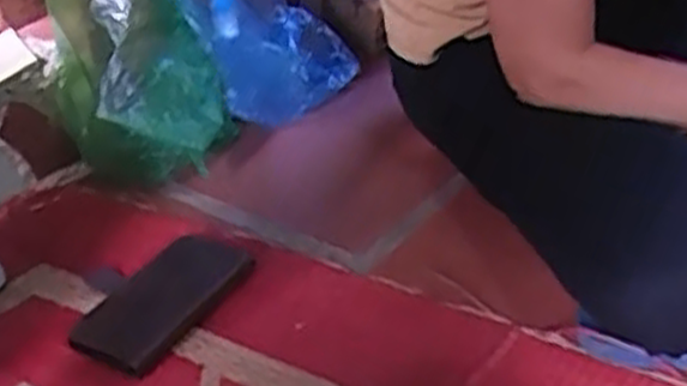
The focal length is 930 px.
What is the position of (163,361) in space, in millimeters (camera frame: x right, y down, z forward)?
(-140, 131, 743)

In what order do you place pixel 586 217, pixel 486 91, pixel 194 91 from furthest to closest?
1. pixel 194 91
2. pixel 486 91
3. pixel 586 217

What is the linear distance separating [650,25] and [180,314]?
500 millimetres

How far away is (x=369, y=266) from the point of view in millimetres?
808

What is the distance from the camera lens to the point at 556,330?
2.303 feet

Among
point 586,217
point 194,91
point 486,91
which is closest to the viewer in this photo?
point 586,217

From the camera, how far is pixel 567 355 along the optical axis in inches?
27.37

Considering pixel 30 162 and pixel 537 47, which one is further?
pixel 30 162

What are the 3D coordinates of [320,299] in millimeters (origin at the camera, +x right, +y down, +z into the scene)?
(-19, 89, 790)

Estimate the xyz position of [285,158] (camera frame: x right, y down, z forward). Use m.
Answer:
(-0.060, -0.036, 0.986)

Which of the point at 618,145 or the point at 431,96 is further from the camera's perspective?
the point at 431,96

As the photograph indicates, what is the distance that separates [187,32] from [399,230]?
0.888ft

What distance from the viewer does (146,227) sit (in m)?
0.89

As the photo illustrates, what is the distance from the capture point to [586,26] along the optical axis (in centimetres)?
69.8

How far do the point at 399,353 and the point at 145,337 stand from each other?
0.20 m

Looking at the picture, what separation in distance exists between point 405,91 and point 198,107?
206mm

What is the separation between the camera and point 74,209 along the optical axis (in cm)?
90.9

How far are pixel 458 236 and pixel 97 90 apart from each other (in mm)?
351

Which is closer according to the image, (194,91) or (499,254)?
(499,254)

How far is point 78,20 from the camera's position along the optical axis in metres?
0.87

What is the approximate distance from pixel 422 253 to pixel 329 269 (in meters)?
0.08

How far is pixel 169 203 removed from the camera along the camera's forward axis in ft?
3.03

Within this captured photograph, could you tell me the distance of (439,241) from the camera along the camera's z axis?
815 millimetres
